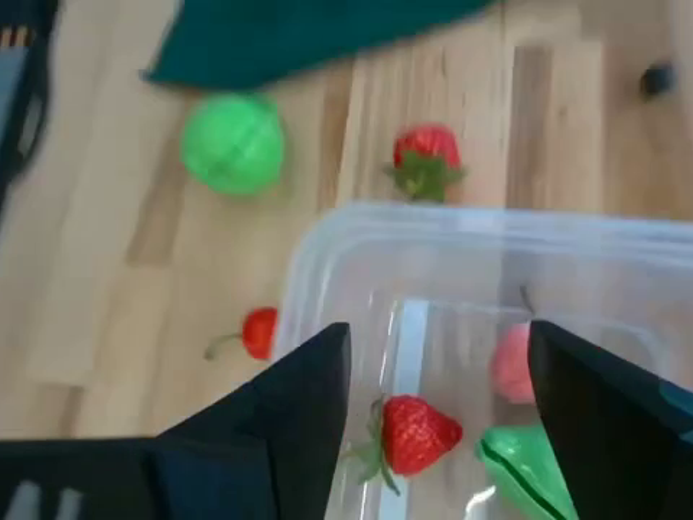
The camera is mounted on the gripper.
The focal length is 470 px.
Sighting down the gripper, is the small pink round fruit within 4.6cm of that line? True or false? false
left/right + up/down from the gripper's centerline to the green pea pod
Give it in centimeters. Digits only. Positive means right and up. 3.1, -7.0
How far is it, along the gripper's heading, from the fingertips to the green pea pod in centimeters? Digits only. 3.8
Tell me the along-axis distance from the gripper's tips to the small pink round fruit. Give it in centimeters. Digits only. 7.0
